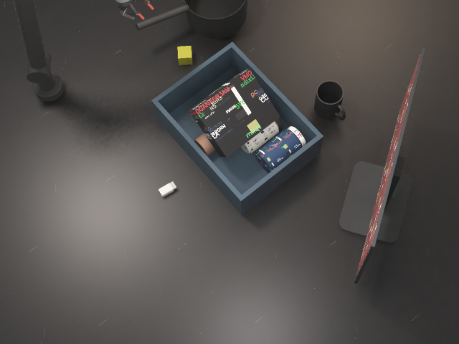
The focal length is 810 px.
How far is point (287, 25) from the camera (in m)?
2.527
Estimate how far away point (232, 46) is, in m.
2.366
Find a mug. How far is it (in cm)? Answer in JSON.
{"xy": [329, 100], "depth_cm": 241.9}
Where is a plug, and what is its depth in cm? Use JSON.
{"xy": [167, 189], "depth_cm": 230.8}
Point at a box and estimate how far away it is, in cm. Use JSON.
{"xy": [234, 113], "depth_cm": 223.4}
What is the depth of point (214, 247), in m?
2.260
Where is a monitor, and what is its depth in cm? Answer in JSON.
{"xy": [369, 185], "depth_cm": 230.6}
